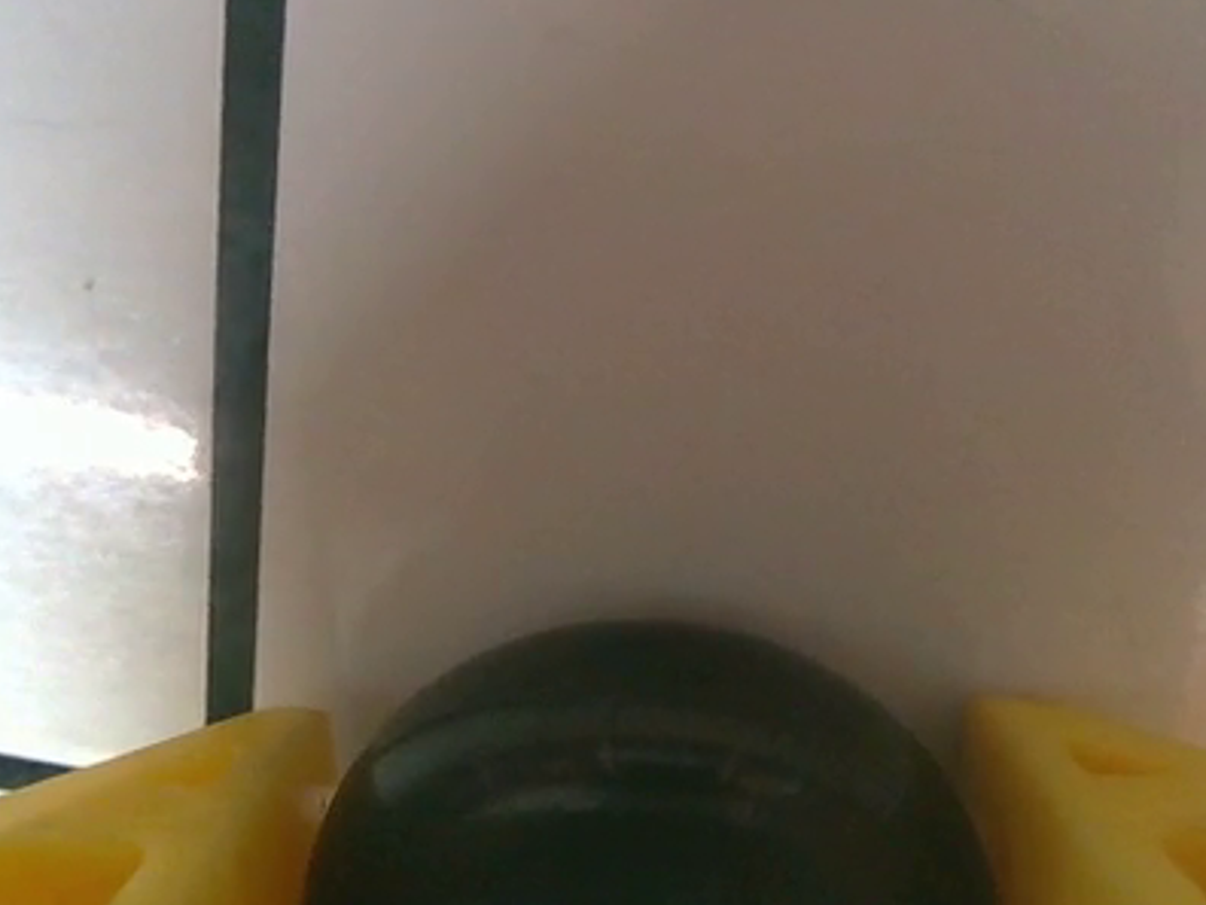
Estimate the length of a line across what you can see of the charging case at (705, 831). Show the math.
True span ≈ 4.4 cm
Endpoints: (321, 831), (973, 831)
Span in pixels = 973 - 321 = 652 px
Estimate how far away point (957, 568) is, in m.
0.09
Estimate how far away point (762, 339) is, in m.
0.08
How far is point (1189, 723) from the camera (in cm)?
9.0
